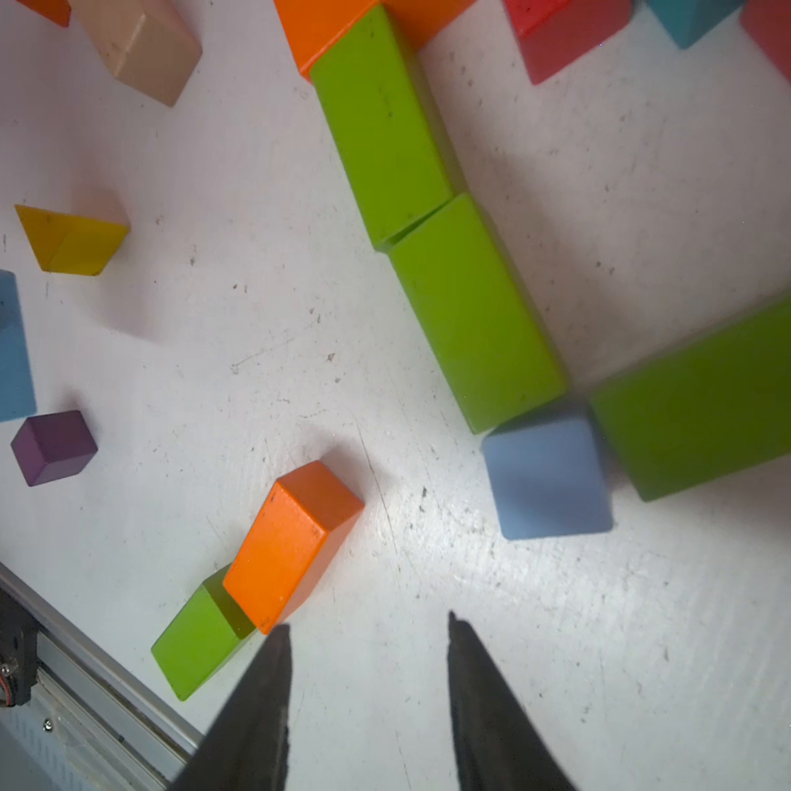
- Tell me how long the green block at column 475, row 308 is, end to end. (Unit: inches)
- Approximately 2.4 inches
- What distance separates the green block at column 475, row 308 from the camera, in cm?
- Approximately 13.0 centimeters
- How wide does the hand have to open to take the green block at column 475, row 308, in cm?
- Approximately 3.0 centimeters
